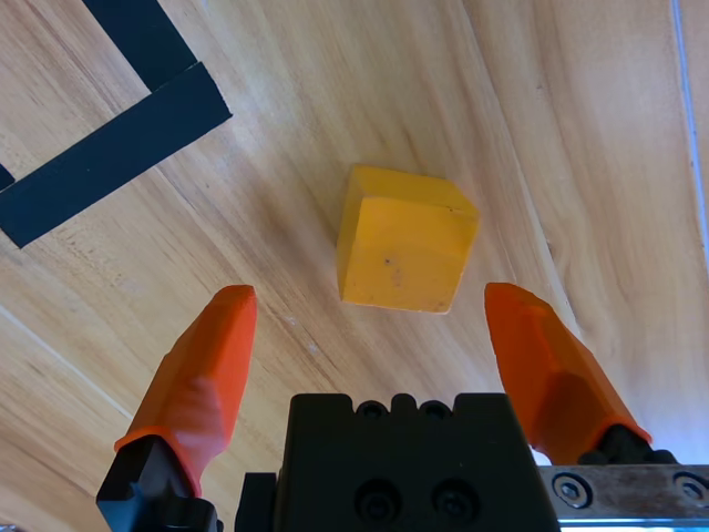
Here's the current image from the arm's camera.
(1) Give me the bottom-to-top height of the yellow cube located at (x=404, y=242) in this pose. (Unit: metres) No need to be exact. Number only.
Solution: 0.04
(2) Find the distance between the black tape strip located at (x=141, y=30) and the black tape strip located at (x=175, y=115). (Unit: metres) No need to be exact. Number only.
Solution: 0.03
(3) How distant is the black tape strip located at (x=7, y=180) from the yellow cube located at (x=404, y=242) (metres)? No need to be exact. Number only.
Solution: 0.15
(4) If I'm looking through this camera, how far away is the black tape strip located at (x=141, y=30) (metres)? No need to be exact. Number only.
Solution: 0.14
